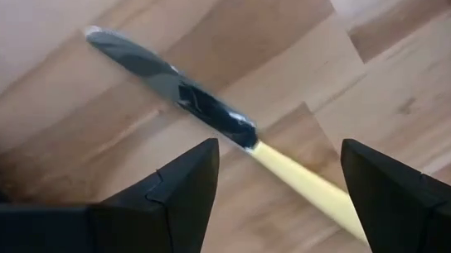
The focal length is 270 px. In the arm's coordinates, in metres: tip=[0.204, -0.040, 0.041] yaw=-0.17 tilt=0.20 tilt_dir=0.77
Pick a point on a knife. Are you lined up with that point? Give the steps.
Knife: pixel (216, 126)
Spot straight below the gripper: (267, 123)
Offset right in the image ~ -0.029 m
Offset up in the image ~ 0.000 m
Image right, in the arm's axes = (cos(yaw), sin(yaw)) = (cos(-0.17), sin(-0.17)) = (0.986, -0.169)
Image up, in the arm's axes = (-sin(yaw), cos(yaw)) = (0.169, 0.986)
Move = offset right * image right + offset up * image up = -0.029 * (0.986, -0.169) + 0.000 * (0.169, 0.986) = (-0.029, 0.005) m
New position = tip + move = (0.204, -0.040) + (-0.029, 0.005) = (0.175, -0.035) m
Length of the move = sqrt((-0.029)**2 + 0.005**2) = 0.029 m
Lined up (within 0.02 m)? 0.029 >= 0.02, so no
